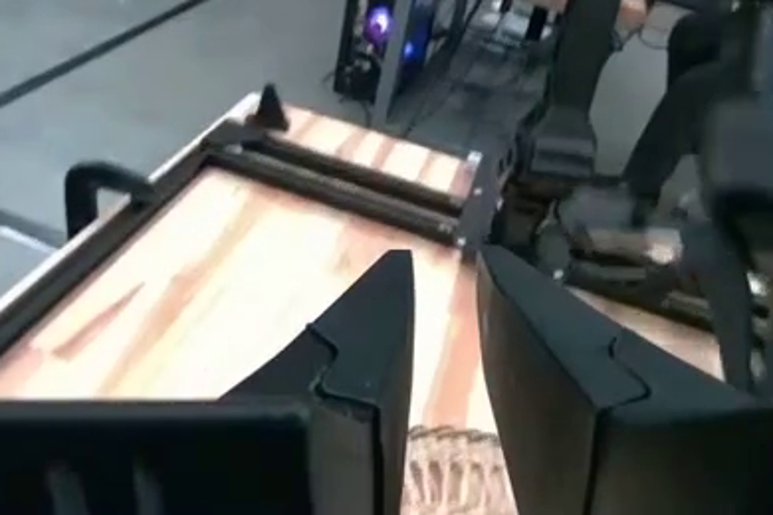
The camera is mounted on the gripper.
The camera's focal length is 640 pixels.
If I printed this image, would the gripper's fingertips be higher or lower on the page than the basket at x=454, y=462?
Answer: In the image, the gripper's fingertips appear higher than the basket at x=454, y=462.
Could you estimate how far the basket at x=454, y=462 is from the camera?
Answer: Estimated at 0.493 m.
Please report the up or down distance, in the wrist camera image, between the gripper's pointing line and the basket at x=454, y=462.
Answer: The basket at x=454, y=462 is 0.326 m down.
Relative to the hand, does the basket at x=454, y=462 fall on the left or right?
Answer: Right for the basket at x=454, y=462.
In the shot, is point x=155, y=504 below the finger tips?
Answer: Yes.
